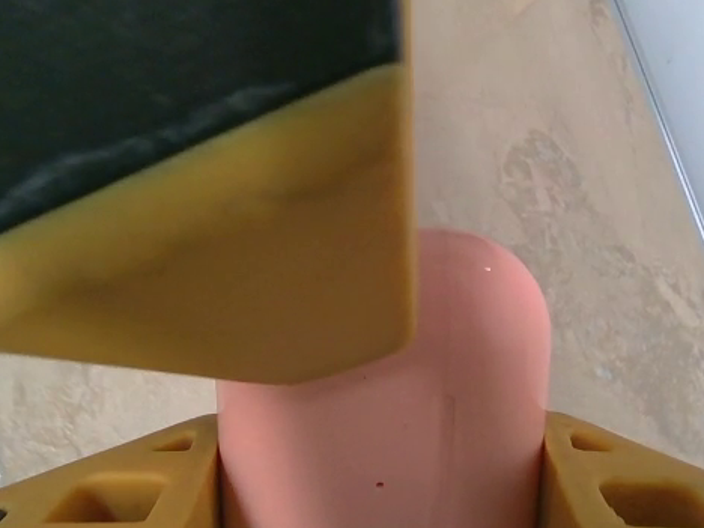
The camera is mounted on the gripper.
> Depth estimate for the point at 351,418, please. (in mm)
72
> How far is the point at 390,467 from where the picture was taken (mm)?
73
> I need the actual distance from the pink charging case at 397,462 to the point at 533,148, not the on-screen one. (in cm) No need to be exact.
39
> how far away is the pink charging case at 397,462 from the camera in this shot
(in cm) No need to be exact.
7
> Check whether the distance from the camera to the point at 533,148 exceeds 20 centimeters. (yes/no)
Yes.
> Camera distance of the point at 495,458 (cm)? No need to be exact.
7
